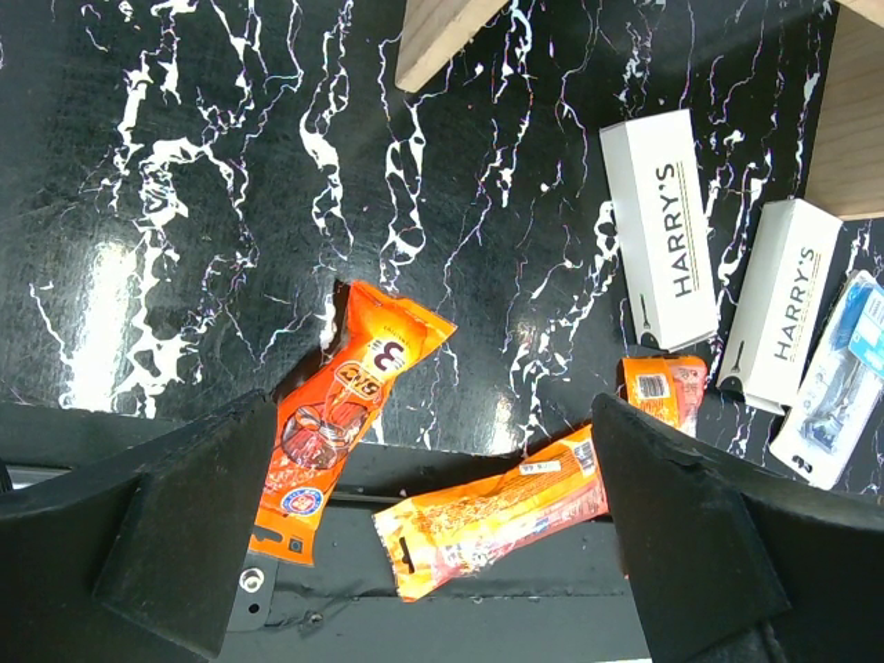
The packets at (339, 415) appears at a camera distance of 31 centimetres.
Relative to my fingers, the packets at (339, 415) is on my left.
